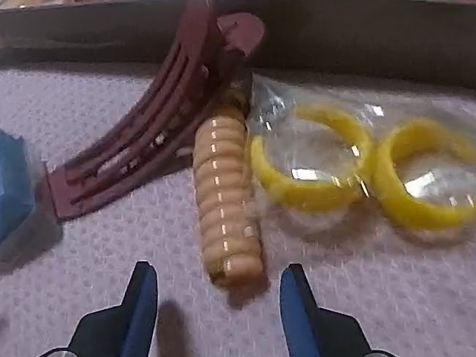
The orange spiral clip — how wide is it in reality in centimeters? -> 1.7
